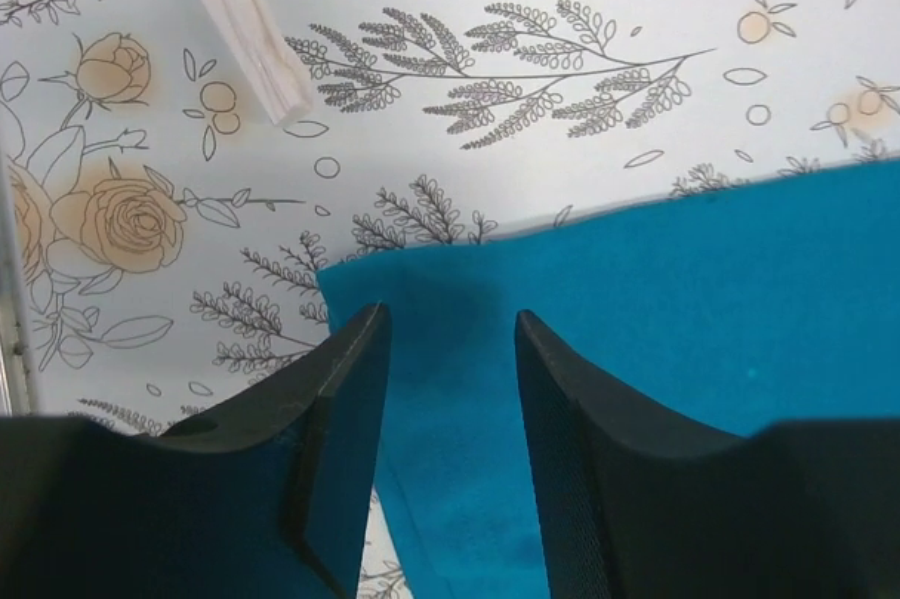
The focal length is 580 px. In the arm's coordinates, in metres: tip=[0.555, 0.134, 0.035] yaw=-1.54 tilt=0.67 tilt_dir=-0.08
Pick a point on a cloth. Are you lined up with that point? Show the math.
Cloth: at (758, 303)
Spot straight below the gripper: (444, 302)
Gap right in the image ≈ 0.093 m
Gap up in the image ≈ -0.003 m
Image right, in the arm's axes = (cos(yaw), sin(yaw)) = (cos(-1.54), sin(-1.54)) = (0.031, -1.000)
Image up, in the arm's axes = (-sin(yaw), cos(yaw)) = (1.000, 0.031)
Move = gap right * image right + gap up * image up = 0.093 * (0.031, -1.000) + (-0.003) * (1.000, 0.031) = (0.000, -0.093) m
Goal = tip + move = (0.555, 0.134) + (0.000, -0.093) = (0.555, 0.041) m
Distance to move = sqrt(0.000^2 + (-0.093)^2) = 0.093 m
Lined up (within 0.02 m)? 0.093 >= 0.02, so no
